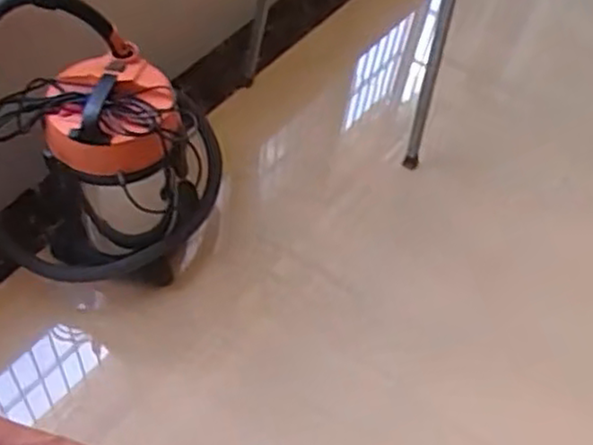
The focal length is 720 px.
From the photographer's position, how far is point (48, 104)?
1415 mm

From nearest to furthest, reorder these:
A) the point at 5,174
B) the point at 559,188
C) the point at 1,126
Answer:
the point at 1,126 < the point at 5,174 < the point at 559,188

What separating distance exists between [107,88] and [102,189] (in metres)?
0.247

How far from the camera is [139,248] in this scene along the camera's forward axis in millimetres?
1660

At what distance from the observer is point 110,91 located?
138.8 centimetres

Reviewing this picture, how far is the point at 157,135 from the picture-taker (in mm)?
1390

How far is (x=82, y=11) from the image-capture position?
1.408 meters

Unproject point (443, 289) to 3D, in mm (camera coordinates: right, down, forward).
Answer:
(443, 207, 2333)

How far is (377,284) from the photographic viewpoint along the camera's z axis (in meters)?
2.466

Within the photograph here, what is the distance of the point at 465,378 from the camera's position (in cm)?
179.6

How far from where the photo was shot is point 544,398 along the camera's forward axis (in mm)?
1889

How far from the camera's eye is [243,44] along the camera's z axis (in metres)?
2.159

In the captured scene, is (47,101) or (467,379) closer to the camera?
(47,101)

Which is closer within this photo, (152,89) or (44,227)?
(152,89)

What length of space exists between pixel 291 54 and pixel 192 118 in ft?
2.795

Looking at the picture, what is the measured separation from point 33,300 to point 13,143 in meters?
0.386

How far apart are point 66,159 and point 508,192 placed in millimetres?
1495

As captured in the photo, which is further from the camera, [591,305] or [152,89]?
[591,305]

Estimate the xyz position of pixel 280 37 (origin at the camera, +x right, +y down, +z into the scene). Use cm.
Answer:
(-6.3, -63.5, 248.1)

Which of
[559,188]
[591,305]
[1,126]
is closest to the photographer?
[1,126]

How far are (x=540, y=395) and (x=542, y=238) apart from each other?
531 mm

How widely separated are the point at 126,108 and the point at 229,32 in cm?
81.5

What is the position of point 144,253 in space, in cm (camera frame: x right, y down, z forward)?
(-36.0, 7.3, 166.1)
